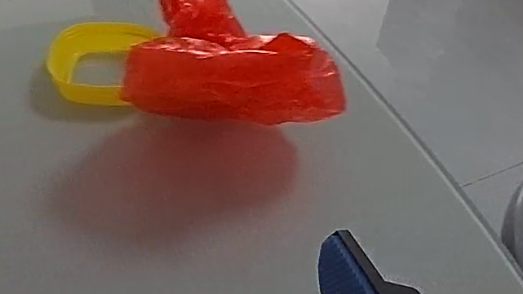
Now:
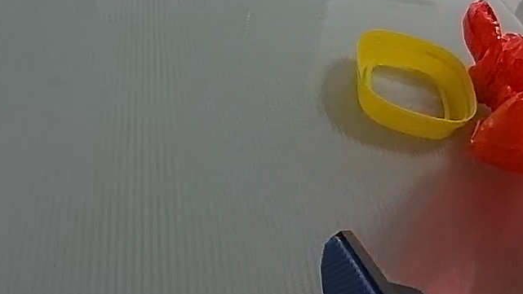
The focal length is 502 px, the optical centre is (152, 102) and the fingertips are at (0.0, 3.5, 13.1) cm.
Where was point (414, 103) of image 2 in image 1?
[112, 78]
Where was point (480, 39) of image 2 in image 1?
[166, 10]
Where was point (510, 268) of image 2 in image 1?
[195, 204]
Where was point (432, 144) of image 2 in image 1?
[126, 109]
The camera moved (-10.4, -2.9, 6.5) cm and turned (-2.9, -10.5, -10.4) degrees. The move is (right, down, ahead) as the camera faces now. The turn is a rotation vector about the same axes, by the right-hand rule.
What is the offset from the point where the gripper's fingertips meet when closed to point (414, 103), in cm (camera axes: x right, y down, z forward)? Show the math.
In image 1: (112, 78)
Lens distortion: too large to triangulate
Depth by eye: about 25.1 cm
Right of the camera: about 14.5 cm
Down from the camera: about 0.0 cm
Offset = (right, down, depth) - fingertips = (14.5, 0.0, 25.1) - (0.0, 3.5, 13.1) = (14.5, -3.5, 12.0) cm
If I closed now, would that point be between the fingertips? no
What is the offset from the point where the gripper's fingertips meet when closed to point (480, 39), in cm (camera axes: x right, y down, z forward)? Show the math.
In image 1: (166, 10)
Lens distortion: too large to triangulate
Depth by eye: about 23.8 cm
Right of the camera: about 18.5 cm
Down from the camera: about -3.6 cm
Offset = (right, down, depth) - fingertips = (18.5, -3.6, 23.8) - (0.0, 3.5, 13.1) = (18.5, -7.1, 10.7) cm
If I closed now, would that point be between the fingertips? no
